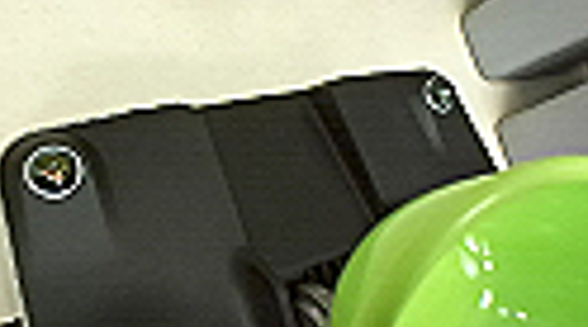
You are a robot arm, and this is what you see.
the spot at pixel 486,30 depth estimate	1095mm
closest to lens, the spot at pixel 40,296 or the spot at pixel 490,220	the spot at pixel 490,220
the spot at pixel 552,196 z-depth	137mm
true distance the spot at pixel 490,220 to the spot at pixel 40,296	388mm
depth to the spot at pixel 481,40	1112mm
est. distance the spot at pixel 486,30 to the spot at pixel 329,196	767mm
